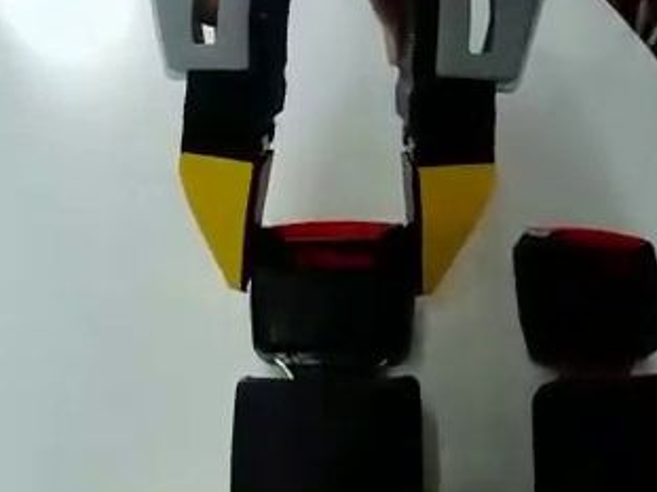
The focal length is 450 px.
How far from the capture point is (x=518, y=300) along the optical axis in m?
0.137

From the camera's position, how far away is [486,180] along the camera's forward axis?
0.116 meters

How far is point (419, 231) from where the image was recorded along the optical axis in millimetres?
124

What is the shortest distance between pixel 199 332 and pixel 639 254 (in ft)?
0.506

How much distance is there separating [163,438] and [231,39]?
0.122 meters

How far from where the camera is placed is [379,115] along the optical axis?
21.0 centimetres

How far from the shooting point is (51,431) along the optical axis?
0.430 ft

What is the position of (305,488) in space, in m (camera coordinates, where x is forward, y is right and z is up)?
(0.091, -0.005, -0.055)

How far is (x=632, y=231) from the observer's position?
168 mm

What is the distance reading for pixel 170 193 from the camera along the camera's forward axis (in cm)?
18.9

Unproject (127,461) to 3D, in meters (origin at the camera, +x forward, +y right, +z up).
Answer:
(0.126, -0.068, -0.070)

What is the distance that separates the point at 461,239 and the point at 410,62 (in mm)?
52

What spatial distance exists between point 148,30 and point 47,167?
14.1cm

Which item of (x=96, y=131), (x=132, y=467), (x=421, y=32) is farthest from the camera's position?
(x=96, y=131)

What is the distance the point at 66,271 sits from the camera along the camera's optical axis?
170 millimetres

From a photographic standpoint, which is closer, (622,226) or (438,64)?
(438,64)

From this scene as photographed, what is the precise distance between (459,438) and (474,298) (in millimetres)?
50

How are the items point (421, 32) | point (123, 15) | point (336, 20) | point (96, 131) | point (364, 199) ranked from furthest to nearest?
point (123, 15), point (336, 20), point (96, 131), point (364, 199), point (421, 32)

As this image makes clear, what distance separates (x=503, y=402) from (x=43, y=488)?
16.4 centimetres

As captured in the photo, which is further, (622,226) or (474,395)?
(622,226)

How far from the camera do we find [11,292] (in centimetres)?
16.7

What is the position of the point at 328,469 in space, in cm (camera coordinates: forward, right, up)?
(9.3, 0.0, -5.1)

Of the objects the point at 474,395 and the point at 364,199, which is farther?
the point at 364,199
